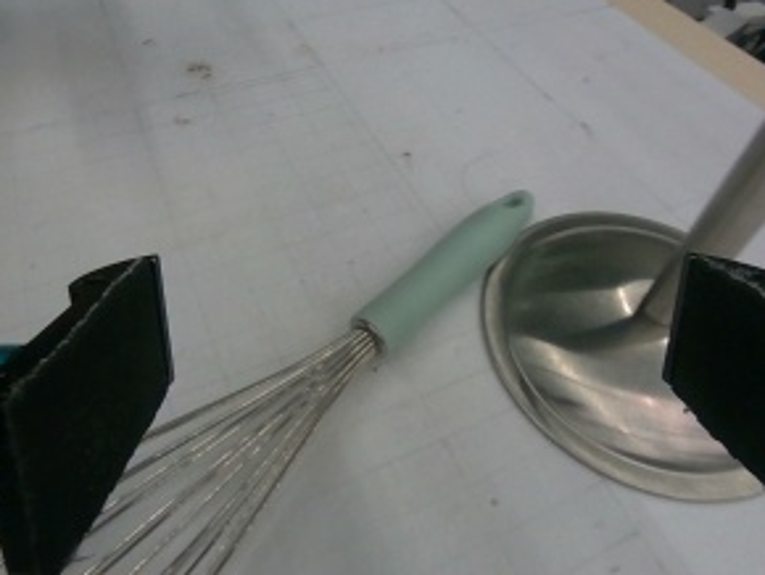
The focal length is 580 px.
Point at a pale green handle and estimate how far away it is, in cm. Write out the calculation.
Position in the image: (473, 243)
Edge pixels: (433, 248), (465, 284)
Span in the image = √((465 − 433)² + (284 − 248)²) = 48 px
True span ≈ 2.1 cm
Distance from the camera = focal length × true span ÷ span in the image = 580 × 2.1 ÷ 48 = 25.4 cm
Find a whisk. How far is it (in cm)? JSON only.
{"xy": [214, 457], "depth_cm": 21.4}
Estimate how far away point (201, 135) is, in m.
0.335
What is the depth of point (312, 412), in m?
0.225
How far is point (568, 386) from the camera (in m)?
0.235
